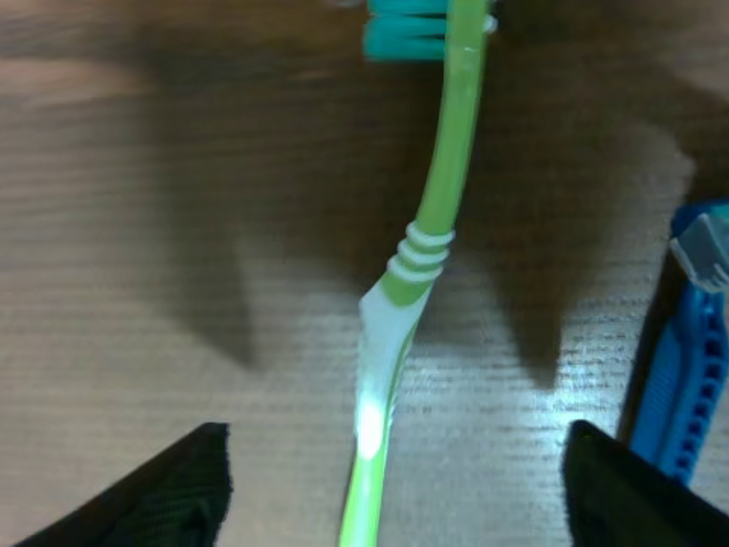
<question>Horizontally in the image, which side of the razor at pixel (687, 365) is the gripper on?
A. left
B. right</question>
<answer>A.</answer>
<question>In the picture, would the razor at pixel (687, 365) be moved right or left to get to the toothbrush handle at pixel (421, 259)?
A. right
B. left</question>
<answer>B.</answer>
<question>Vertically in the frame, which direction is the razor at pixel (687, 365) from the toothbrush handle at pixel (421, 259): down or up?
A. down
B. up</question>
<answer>A.</answer>
